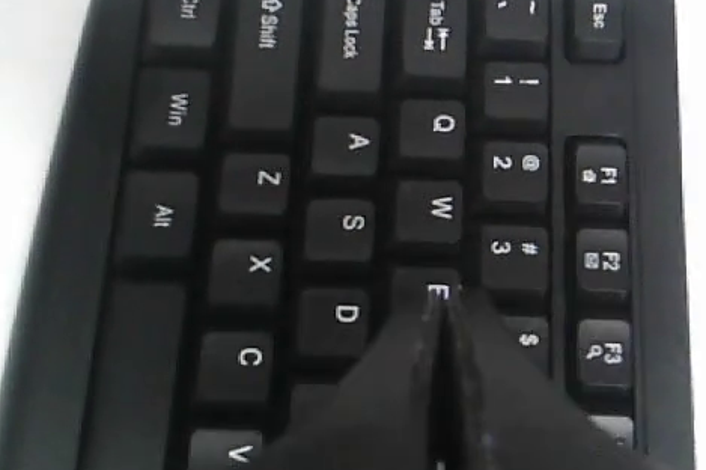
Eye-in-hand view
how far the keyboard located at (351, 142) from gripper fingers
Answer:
~6.0 cm
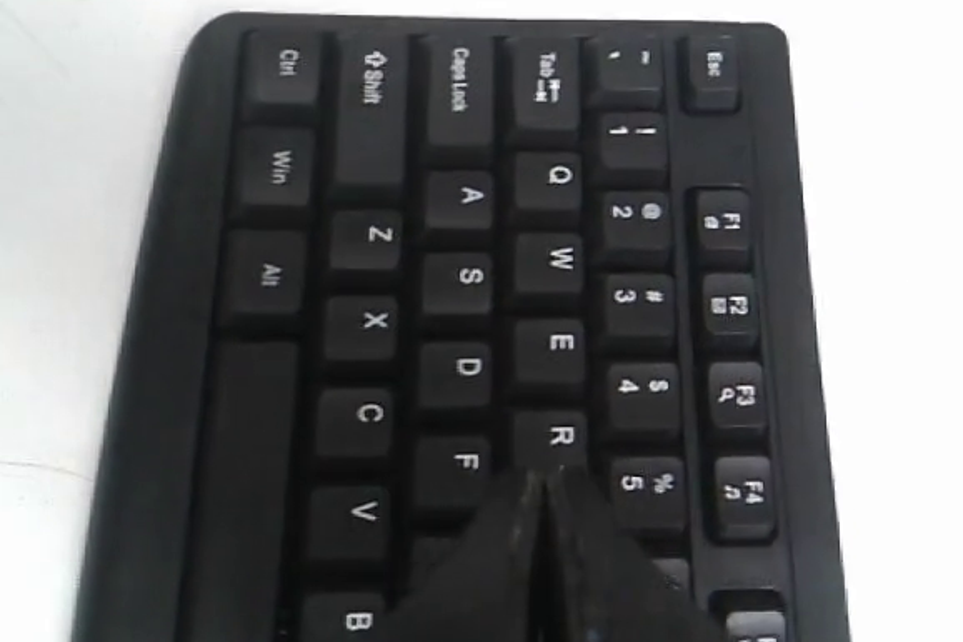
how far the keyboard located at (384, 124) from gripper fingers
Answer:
~10.1 cm
